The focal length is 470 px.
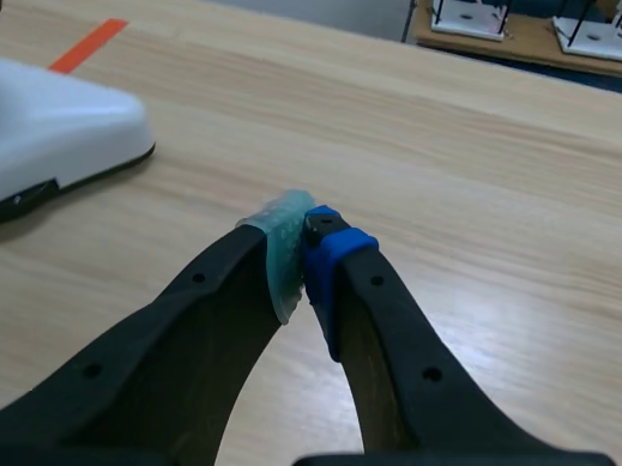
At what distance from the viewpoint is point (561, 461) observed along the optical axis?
0.140 feet

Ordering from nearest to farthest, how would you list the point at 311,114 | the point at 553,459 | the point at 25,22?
the point at 553,459
the point at 311,114
the point at 25,22

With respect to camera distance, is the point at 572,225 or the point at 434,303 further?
the point at 572,225

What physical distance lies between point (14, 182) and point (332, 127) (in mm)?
206

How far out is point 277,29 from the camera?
0.436 m

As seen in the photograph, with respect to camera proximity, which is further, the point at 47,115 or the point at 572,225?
the point at 572,225

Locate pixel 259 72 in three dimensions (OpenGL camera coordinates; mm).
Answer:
(-43, 135, -393)

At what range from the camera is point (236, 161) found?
0.330m

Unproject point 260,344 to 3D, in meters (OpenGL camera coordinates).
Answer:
(-0.012, -0.026, -0.114)

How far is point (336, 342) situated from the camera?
110 mm

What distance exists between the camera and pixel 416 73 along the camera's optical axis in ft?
1.299

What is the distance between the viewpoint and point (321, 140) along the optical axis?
34.4 cm

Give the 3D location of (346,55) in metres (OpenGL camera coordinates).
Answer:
(0.032, 0.158, -0.411)

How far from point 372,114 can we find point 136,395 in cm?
32.5

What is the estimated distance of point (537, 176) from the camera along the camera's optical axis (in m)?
0.327

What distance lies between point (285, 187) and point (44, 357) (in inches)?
6.48

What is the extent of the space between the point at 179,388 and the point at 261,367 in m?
0.169

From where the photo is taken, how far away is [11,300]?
26.3 centimetres

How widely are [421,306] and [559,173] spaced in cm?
16.1

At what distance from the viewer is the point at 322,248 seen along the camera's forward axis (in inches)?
4.15

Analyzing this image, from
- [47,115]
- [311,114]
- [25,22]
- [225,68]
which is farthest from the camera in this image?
[25,22]

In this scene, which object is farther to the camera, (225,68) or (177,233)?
(225,68)

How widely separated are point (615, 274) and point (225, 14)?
1.310ft
